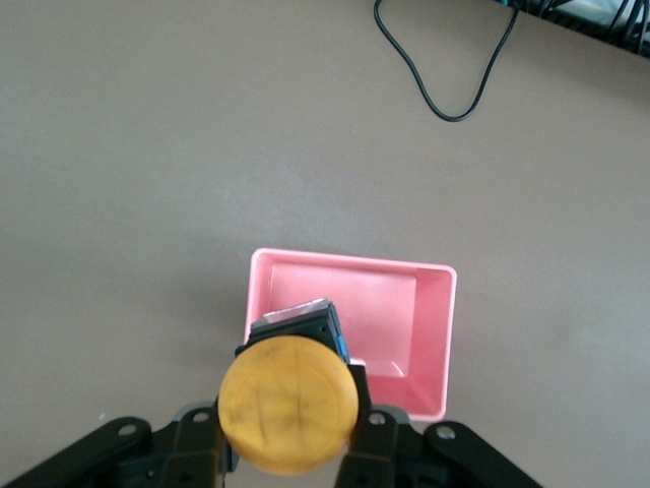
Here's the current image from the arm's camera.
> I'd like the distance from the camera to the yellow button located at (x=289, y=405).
113 mm
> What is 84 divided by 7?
84 divided by 7 is 12.
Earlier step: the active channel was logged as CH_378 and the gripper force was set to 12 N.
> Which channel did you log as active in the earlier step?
The active channel was logged as CH_378.
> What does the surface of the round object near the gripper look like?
It has faint darker lines and smudges on it.
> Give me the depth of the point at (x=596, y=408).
353 mm
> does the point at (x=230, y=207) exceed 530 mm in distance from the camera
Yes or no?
no
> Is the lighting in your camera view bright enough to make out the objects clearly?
Yes, bright enough
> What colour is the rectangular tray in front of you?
The tray is pink.
